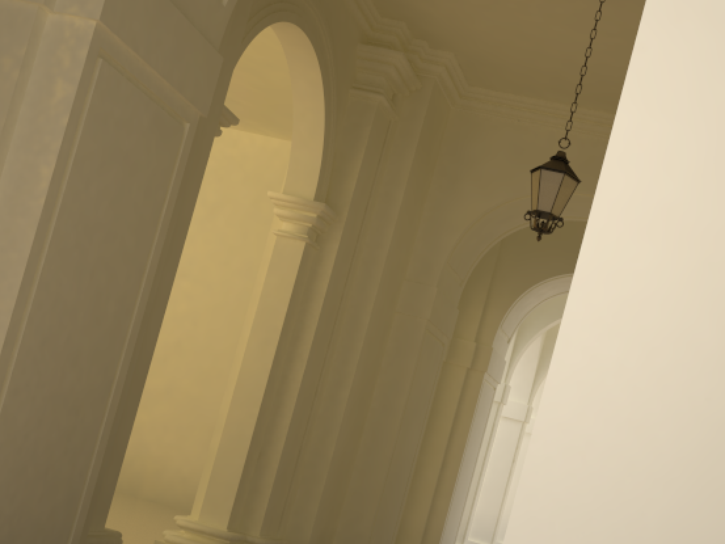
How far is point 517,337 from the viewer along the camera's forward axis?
79.6ft

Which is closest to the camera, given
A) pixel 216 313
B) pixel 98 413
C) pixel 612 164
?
pixel 612 164

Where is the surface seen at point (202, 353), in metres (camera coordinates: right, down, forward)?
(-2.77, 1.43, 20.37)

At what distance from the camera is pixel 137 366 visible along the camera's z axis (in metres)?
9.52

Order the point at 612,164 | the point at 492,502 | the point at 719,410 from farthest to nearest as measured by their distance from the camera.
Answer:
the point at 492,502 → the point at 612,164 → the point at 719,410

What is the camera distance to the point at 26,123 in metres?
6.76

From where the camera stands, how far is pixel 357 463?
14.5 m

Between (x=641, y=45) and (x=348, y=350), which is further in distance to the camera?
(x=348, y=350)

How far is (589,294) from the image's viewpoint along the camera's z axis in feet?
3.80

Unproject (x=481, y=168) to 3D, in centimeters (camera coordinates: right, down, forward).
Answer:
(154, -132, 1501)

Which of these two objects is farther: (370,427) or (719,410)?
(370,427)

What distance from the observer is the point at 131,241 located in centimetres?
756

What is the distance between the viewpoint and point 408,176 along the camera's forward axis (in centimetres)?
1418

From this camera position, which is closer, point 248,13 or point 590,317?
point 590,317

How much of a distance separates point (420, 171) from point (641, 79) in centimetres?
1344

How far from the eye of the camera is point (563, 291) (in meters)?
20.1

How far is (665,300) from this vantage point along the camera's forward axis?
3.72 ft

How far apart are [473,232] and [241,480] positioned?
4.69m

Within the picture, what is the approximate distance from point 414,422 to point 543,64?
489cm

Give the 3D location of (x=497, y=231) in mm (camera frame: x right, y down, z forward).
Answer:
(1844, -553, 15789)

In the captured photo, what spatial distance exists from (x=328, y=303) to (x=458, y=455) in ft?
20.5

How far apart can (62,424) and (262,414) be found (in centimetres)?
583

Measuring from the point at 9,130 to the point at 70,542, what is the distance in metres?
2.64
